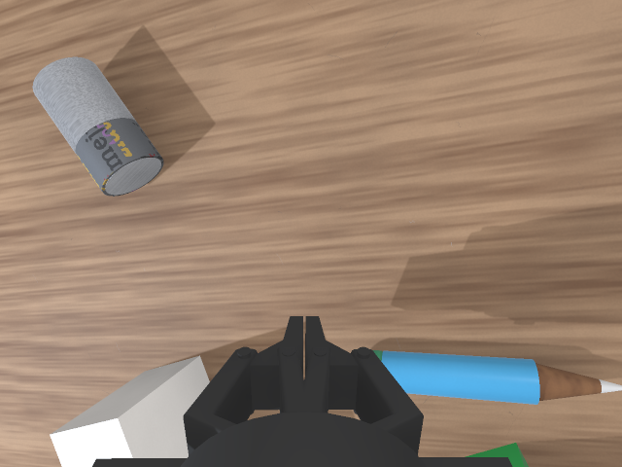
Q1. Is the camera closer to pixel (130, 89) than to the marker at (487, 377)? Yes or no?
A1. No

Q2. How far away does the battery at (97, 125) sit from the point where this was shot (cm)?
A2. Somewhere near 18 cm.

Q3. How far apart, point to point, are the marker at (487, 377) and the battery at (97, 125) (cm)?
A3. Roughly 20 cm.

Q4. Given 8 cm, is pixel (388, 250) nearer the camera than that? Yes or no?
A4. No

